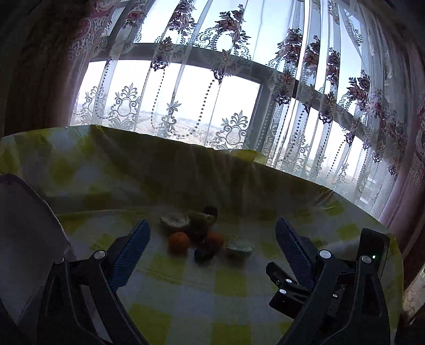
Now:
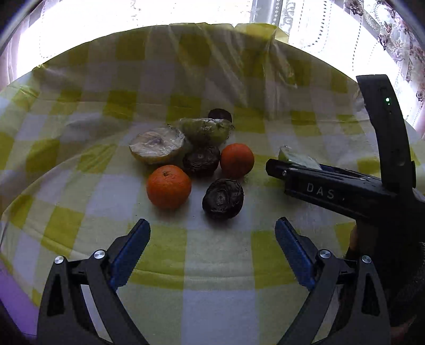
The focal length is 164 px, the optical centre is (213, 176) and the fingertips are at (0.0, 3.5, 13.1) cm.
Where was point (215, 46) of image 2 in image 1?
[214, 164]
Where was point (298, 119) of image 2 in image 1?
[264, 215]
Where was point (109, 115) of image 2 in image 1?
[143, 191]
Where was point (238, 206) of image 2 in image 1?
[211, 255]
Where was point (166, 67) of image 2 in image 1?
[185, 172]
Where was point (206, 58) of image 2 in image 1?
[209, 171]
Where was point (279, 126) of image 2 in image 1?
[249, 220]
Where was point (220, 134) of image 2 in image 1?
[209, 222]
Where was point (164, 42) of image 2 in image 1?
[186, 155]
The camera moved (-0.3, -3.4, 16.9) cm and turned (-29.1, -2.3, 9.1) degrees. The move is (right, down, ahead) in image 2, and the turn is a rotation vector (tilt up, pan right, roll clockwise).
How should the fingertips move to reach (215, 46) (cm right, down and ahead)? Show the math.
Match in image 1: (214, 164)
Lens distortion: too large to triangulate
Depth by eye ≈ 20.2 cm
Right of the camera ≈ 0.2 cm
Down from the camera ≈ -20.9 cm
From the fingertips = (right, down, depth) − fingertips = (0.2, -20.9, 20.2) − (0.0, 3.5, 13.1) = (0.2, -24.4, 7.1) cm
Between the fingers? no
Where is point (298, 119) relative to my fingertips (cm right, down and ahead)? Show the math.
Match in image 1: (264, 215)
Lens distortion: too large to triangulate
Depth by eye ≈ 27.0 cm
Right of the camera ≈ 16.3 cm
Down from the camera ≈ -10.9 cm
From the fingertips = (right, down, depth) − fingertips = (16.3, -10.9, 27.0) − (0.0, 3.5, 13.1) = (16.3, -14.4, 13.9) cm
Between the fingers? no
